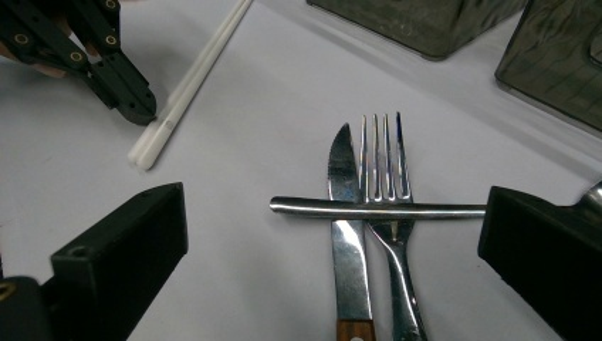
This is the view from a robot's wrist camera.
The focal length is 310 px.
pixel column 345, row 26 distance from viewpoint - 0.247 meters
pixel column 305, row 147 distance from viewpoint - 0.172 meters
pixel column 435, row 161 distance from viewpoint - 0.157 meters
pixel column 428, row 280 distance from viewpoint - 0.122 meters
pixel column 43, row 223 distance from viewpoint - 0.160 meters
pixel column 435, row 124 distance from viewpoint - 0.173 meters
